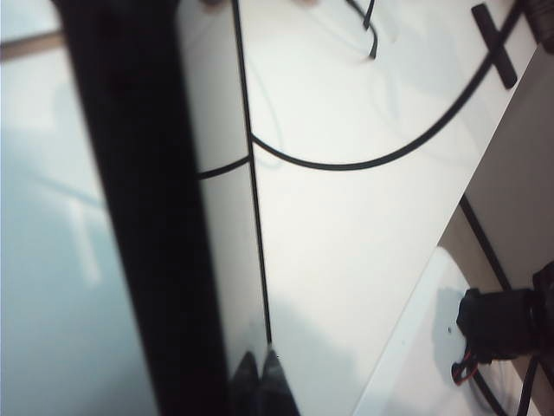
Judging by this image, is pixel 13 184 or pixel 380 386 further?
pixel 380 386

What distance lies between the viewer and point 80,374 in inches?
5.88

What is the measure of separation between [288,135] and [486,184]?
2070mm

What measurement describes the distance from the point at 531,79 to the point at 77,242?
209.1cm

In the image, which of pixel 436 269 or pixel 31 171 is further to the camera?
pixel 436 269

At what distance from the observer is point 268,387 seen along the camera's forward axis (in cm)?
8.2

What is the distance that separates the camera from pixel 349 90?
0.349 meters

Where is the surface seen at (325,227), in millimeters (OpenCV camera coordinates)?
(29, 13, 277)

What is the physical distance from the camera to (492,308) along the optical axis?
0.353 meters

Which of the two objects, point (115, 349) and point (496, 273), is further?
point (496, 273)

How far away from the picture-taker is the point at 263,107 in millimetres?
263

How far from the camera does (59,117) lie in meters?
0.168

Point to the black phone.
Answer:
(138, 217)

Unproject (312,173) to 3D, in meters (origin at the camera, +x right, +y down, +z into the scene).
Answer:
(0.020, -0.025, 0.282)

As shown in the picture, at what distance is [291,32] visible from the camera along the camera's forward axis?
0.308 meters

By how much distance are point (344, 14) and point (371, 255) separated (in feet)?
0.764

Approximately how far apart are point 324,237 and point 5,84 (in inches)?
7.65

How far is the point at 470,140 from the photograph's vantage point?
535 millimetres
